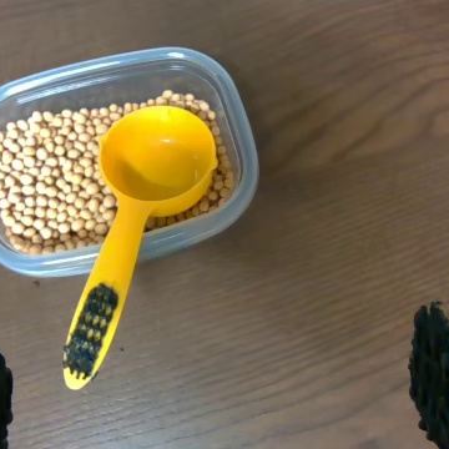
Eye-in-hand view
Where does the bowl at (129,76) sit, left or right, with respect to the gripper?
Answer:
left
Where does the yellow scoop sit, left or right, with respect to the gripper?
Answer:
left
The yellow scoop — how far ahead of the fingertips along the approach axis?
Answer:
0.172 metres
